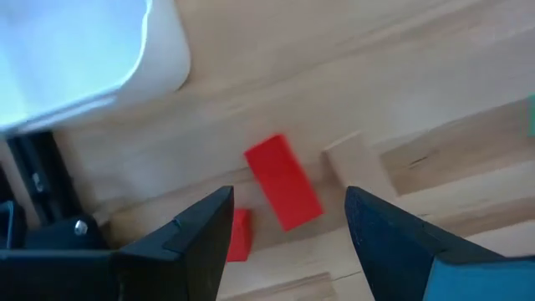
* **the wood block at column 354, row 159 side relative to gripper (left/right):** Right.
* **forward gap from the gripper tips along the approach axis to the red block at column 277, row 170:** 71 mm.
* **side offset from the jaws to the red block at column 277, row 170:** Left by 5 mm.
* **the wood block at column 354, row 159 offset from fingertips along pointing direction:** 91 mm.
